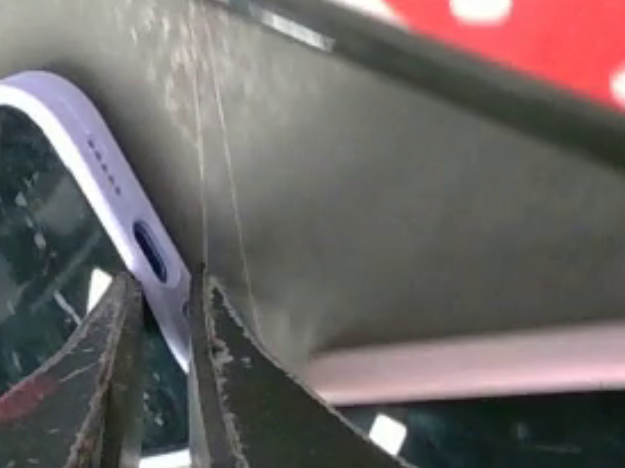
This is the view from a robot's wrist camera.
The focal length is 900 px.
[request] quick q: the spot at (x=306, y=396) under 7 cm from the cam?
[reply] No
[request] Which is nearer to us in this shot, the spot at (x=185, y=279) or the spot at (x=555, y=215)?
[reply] The spot at (x=555, y=215)
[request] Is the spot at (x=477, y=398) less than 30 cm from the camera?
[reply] Yes
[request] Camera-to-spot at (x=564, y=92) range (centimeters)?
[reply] ~12 cm
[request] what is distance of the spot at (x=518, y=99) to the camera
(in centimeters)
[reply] ~12 cm
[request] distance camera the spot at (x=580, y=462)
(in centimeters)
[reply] ~13 cm
